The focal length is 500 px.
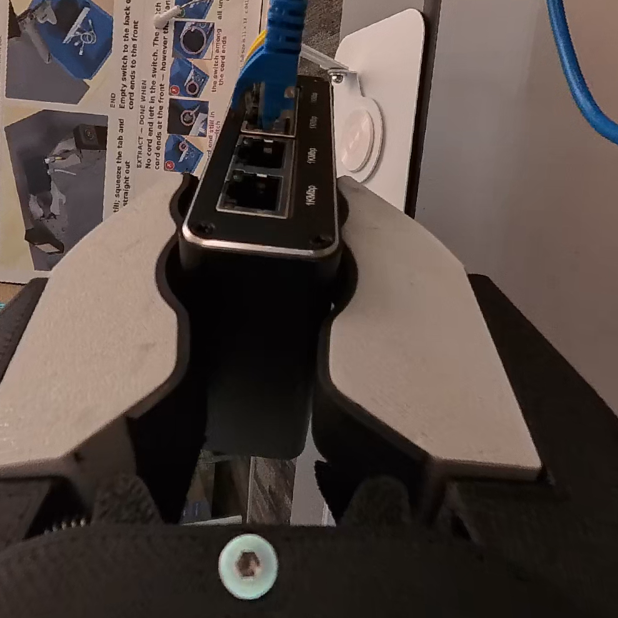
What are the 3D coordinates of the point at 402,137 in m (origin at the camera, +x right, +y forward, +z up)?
(0.079, 0.422, 0.152)

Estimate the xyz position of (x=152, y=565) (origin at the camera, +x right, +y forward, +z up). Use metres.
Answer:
(-0.016, 0.055, -0.024)

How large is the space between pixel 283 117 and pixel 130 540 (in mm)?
94

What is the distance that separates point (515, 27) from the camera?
310mm

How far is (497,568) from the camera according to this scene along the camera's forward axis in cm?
5.7

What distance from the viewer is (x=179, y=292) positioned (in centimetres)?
9.3

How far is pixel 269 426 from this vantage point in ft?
0.374

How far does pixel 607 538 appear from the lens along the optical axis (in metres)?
0.065

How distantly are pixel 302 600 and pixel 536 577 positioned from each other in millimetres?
25

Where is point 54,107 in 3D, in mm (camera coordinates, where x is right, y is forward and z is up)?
(-195, 346, 156)

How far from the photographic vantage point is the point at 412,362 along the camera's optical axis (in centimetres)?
8.1

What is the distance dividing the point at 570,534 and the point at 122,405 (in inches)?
2.21

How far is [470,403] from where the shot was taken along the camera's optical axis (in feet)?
0.249

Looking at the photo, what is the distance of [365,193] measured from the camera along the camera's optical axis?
0.379ft

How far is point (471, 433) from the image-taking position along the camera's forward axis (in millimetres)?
73
